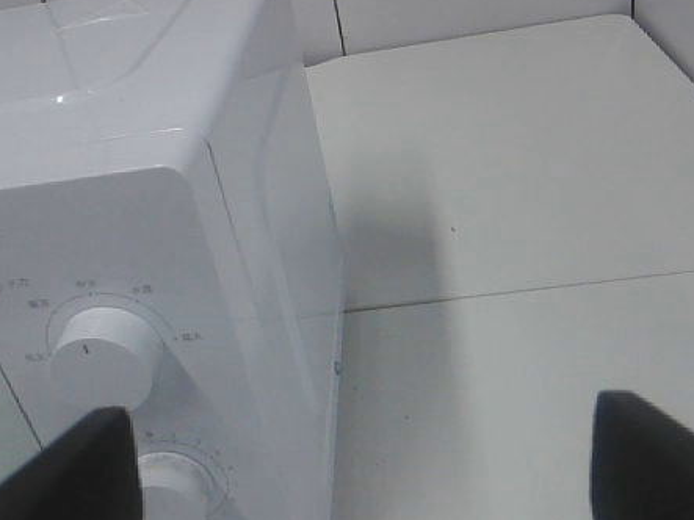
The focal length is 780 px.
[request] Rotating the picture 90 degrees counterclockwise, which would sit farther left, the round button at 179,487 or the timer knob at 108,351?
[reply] The timer knob
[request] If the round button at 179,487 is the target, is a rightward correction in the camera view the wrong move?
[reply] Yes
